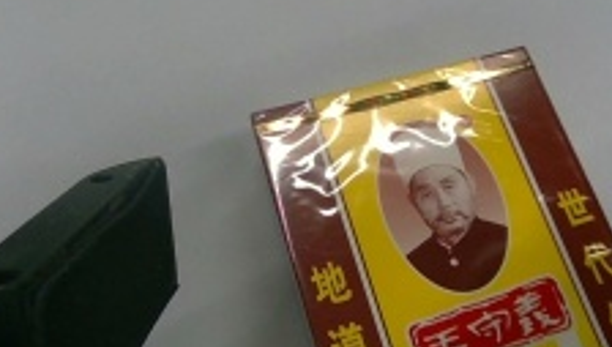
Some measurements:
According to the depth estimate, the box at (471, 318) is 100 millimeters from the camera.
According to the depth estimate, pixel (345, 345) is 99 millimeters from the camera.
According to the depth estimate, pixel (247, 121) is 139 millimeters from the camera.
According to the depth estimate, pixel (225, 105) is 140 millimeters from the camera.
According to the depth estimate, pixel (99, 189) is 86 millimeters from the camera.
